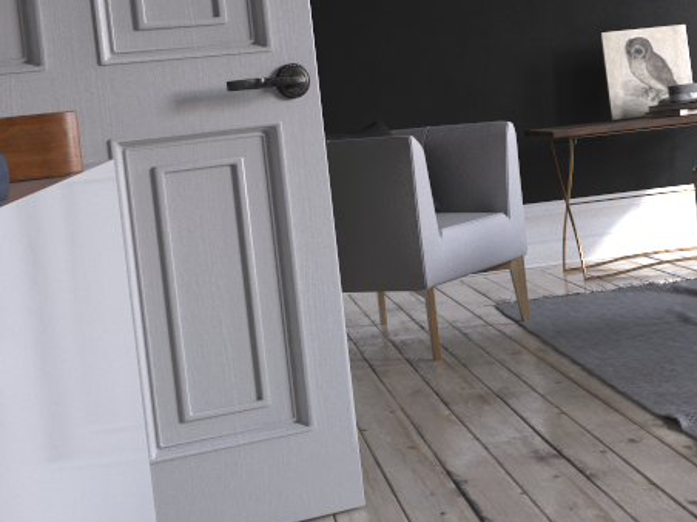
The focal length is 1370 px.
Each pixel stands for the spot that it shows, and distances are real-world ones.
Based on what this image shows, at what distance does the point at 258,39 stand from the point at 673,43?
163 inches

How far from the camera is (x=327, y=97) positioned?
6825mm

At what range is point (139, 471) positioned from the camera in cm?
153

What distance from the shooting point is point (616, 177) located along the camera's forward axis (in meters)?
7.03

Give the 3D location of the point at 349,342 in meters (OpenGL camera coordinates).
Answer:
(0.01, -0.32, -5.41)

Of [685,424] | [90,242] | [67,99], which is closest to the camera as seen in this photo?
[90,242]

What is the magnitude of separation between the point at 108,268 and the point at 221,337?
65.0 inches

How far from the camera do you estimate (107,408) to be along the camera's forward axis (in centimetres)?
121

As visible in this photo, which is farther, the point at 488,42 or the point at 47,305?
the point at 488,42

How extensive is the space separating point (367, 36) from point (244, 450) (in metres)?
4.07

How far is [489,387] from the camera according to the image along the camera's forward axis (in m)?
4.30

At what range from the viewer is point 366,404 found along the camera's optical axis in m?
4.27

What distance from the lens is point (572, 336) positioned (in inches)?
195

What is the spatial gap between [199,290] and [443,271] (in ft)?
6.35

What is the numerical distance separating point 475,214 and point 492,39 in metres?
1.96

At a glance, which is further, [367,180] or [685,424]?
[367,180]

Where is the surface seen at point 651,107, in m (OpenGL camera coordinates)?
(1.46, 0.74, -6.47)

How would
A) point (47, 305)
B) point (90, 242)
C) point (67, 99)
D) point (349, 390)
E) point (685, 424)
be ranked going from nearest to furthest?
point (47, 305) → point (90, 242) → point (67, 99) → point (349, 390) → point (685, 424)

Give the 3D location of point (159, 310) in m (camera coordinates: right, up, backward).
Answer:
(-0.41, -0.10, -3.00)

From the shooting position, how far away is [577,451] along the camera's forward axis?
3.43m

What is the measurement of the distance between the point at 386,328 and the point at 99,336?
4.45m

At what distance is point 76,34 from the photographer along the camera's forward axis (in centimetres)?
287

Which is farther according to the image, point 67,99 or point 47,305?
point 67,99
